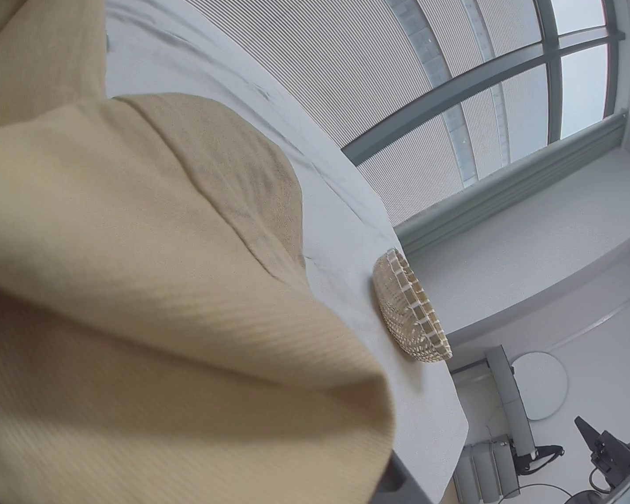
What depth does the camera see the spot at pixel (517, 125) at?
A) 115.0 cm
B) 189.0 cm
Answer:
A) 115.0 cm
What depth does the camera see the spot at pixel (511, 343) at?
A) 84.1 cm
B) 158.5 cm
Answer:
B) 158.5 cm
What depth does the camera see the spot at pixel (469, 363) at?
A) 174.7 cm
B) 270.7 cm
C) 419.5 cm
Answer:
A) 174.7 cm
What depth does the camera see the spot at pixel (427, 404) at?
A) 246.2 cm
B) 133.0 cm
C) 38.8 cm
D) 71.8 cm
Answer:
C) 38.8 cm
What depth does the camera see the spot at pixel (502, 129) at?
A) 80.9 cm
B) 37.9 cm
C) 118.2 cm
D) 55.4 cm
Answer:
C) 118.2 cm
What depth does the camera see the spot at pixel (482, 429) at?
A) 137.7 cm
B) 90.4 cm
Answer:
A) 137.7 cm
